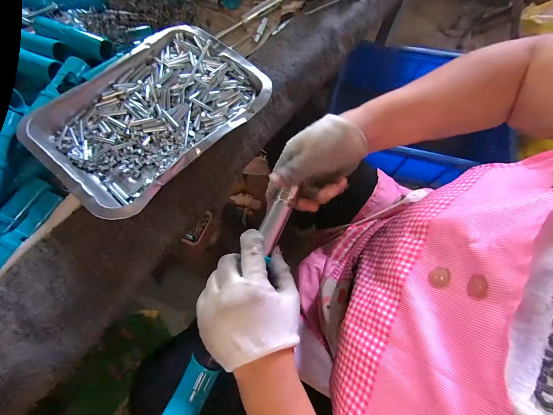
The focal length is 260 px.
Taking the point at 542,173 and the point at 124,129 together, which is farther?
the point at 124,129

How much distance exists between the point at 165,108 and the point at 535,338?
15.02 inches

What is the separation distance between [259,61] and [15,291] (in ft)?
1.28

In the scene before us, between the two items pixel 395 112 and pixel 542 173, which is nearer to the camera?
pixel 542 173

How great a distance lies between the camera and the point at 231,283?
9.34 inches

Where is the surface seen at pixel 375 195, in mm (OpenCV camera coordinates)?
(178, -22, 471)

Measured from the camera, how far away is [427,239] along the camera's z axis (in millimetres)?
223

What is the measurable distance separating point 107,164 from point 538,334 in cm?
38.8

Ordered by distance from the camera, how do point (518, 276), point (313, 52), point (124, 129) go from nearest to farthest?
point (518, 276)
point (124, 129)
point (313, 52)

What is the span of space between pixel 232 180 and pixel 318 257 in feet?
0.75

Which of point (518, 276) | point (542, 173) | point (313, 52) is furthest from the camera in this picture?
point (313, 52)

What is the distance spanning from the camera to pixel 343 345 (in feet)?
0.78

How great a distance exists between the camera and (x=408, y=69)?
64.4 centimetres

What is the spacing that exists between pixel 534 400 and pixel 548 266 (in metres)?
0.07

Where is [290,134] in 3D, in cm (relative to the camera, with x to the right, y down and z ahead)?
(2.2, -11.5, 41.1)

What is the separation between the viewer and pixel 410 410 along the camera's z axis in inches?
6.72

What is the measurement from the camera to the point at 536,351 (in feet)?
0.46

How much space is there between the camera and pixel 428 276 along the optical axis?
205mm

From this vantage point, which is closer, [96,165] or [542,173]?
[542,173]

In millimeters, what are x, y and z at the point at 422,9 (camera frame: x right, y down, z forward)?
(824, -1120, 1479)

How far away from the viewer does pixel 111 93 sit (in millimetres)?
323

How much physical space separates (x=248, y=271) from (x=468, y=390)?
0.17m

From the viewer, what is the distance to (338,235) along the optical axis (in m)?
0.49
